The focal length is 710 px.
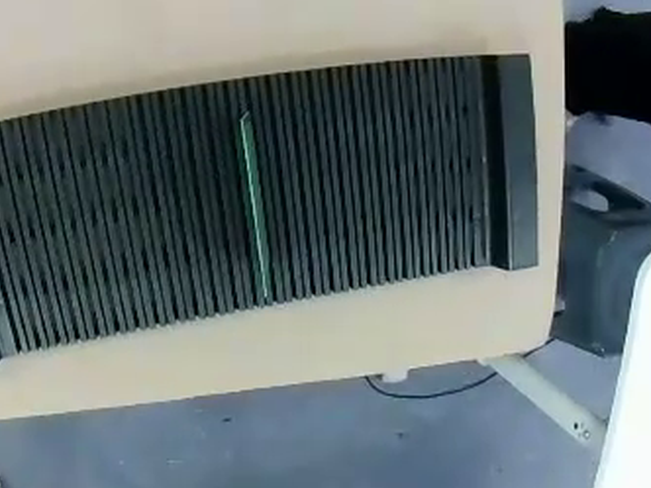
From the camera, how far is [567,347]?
69.83 inches

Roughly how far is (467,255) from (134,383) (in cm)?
30.2

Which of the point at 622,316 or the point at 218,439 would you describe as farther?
the point at 218,439

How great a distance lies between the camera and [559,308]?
1.391m

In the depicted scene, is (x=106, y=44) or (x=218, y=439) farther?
(x=218, y=439)

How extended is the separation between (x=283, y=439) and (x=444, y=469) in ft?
1.547

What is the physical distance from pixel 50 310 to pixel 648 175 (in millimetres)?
1700

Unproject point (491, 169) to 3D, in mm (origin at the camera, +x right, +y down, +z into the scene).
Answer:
(139, -64, 576)

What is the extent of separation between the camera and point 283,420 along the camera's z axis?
63.54 inches

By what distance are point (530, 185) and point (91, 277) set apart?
361 millimetres

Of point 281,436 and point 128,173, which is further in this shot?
point 281,436

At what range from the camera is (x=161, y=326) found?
0.535m

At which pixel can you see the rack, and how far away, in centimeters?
[224, 214], 52.8 centimeters

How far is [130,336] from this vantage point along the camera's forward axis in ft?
1.800

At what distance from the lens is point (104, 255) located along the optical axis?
0.508 metres

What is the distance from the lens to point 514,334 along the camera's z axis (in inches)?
25.79

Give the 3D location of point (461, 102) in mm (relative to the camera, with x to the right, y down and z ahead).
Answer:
(112, -116, 561)

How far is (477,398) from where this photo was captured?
5.787 ft
